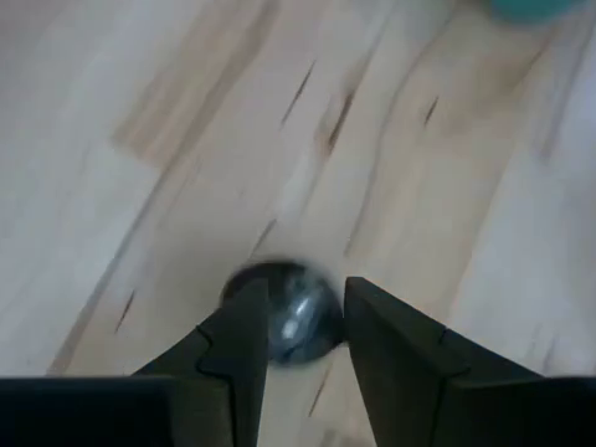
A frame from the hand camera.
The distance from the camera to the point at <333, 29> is 18 centimeters.
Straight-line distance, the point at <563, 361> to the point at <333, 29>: 18 centimeters.
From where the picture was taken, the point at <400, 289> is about 17 centimeters away.
